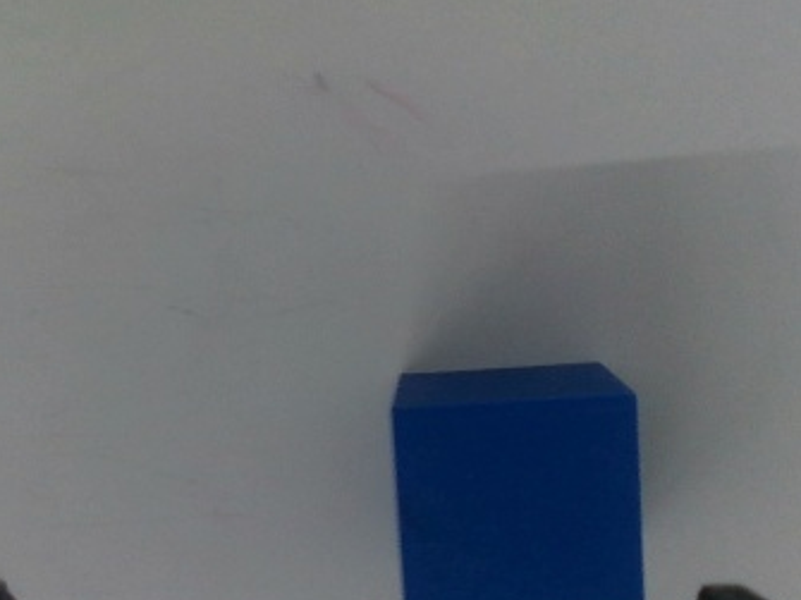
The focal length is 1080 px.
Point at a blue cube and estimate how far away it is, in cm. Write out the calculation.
Pixel: (515, 436)
Edge pixels: (400, 504), (639, 494)
Size in the image = sqrt((639 - 400)**2 + (504 - 494)**2) = 239 px
Physical size ~ 4.7 cm
Distance = focal length * physical size / size in the image = 1080 * 4.7 / 239 = 21.2 cm
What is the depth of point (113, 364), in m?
0.28
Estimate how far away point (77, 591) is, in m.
0.28
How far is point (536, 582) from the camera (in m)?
0.22
